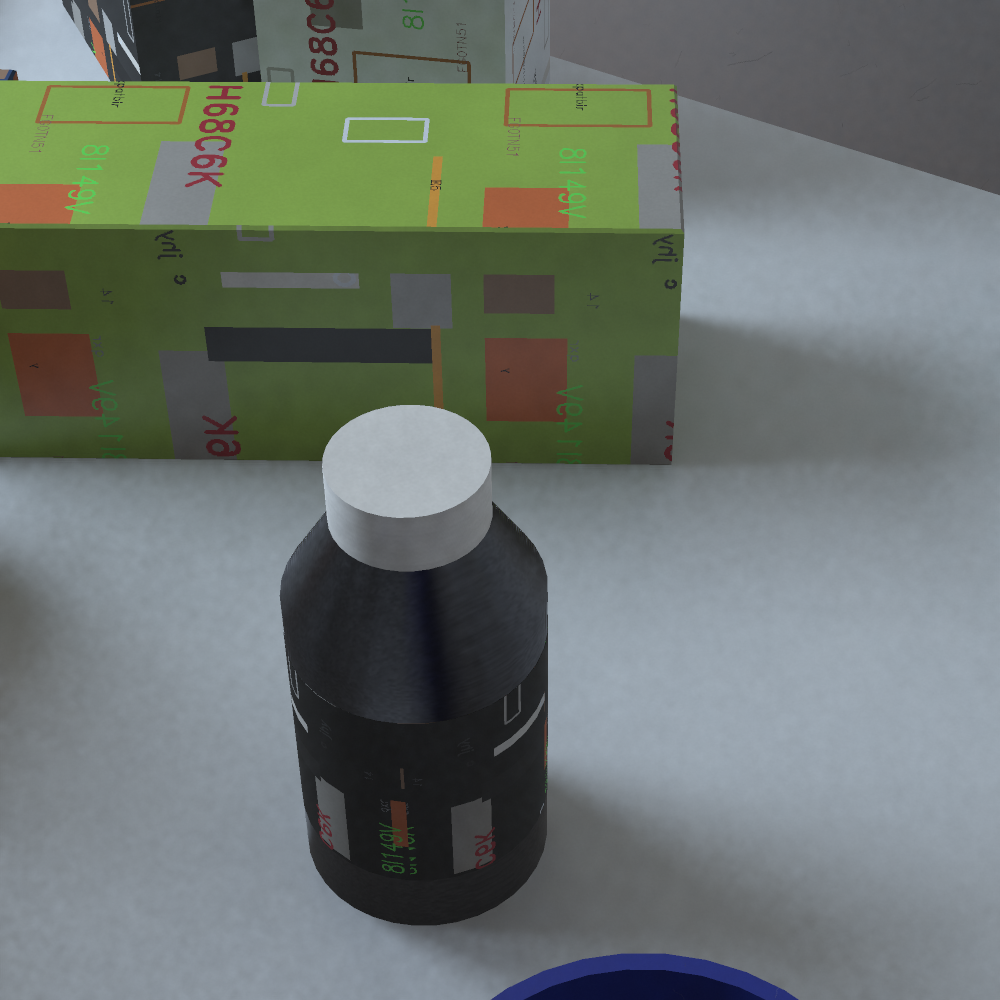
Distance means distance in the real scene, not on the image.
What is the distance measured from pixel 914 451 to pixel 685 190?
12.4 cm

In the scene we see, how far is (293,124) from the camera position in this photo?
0.518 metres

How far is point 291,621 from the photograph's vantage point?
39.5 cm

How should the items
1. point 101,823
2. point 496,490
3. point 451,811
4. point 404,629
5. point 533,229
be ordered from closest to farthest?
point 404,629, point 451,811, point 101,823, point 533,229, point 496,490

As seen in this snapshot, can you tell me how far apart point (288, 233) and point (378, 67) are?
0.115 meters

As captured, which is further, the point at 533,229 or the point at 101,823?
the point at 533,229

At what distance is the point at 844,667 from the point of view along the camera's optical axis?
484 millimetres

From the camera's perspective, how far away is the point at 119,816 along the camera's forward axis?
1.493 feet

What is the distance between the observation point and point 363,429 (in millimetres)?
387

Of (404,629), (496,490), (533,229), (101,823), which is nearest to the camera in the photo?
(404,629)

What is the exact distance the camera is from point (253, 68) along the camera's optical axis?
0.638 metres

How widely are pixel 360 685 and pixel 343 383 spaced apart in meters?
0.145

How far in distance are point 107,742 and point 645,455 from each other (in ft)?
0.493

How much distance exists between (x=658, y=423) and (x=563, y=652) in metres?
0.068

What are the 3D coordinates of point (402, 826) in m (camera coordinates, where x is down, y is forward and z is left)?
(0.062, 0.412, 0.019)

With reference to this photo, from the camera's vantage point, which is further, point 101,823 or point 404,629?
point 101,823

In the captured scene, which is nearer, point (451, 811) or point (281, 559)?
point (451, 811)

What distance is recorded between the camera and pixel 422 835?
41.4 cm

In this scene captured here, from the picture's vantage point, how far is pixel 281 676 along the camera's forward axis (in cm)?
48.4

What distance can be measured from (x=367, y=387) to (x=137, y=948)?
0.498 ft

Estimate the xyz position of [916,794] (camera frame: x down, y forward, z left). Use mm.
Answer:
(62, 457, -88)

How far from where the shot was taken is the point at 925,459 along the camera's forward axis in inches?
21.03

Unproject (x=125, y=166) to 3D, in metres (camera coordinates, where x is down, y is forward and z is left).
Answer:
(-0.078, 0.506, 0.088)
